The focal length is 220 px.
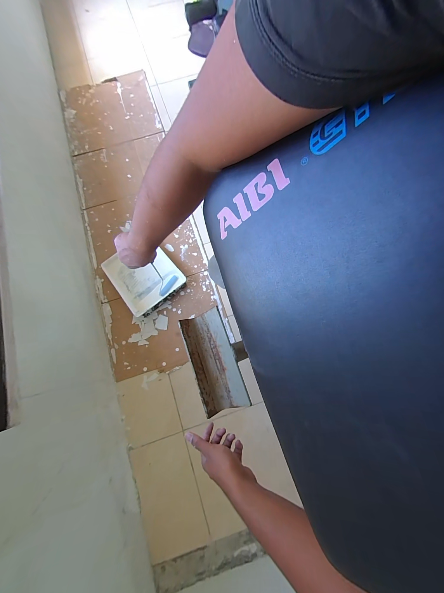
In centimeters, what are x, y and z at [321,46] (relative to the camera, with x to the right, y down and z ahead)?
(6.1, -15.1, 13.3)

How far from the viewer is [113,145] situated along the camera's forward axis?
4.315ft

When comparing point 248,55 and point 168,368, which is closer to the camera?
point 248,55

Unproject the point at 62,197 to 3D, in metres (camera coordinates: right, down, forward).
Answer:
(-0.848, -0.526, 1.158)

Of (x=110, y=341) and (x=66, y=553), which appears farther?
(x=110, y=341)

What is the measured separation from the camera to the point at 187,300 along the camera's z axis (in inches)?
41.90

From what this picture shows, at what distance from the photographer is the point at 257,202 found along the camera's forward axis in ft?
0.75

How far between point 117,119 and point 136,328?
132.2cm

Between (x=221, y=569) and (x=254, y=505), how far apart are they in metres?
0.83

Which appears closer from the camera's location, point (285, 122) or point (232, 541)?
point (285, 122)

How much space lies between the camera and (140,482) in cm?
89.3

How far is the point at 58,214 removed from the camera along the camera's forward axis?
1.13 metres

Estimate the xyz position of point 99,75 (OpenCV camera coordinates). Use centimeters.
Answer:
(-92.5, -166.9, 164.8)

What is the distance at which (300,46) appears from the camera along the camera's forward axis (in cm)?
13.8

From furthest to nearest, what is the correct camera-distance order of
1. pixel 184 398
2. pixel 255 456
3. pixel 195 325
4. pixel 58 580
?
pixel 184 398 → pixel 255 456 → pixel 58 580 → pixel 195 325

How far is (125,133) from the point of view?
1352 mm

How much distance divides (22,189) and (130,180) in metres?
0.51

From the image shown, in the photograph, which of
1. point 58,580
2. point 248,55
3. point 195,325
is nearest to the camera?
point 248,55

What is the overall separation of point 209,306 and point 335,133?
91.0cm

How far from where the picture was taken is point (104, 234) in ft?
3.82

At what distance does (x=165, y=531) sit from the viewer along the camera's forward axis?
843 millimetres

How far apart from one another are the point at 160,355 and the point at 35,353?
472 millimetres

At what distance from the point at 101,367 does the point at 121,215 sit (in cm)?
80.2
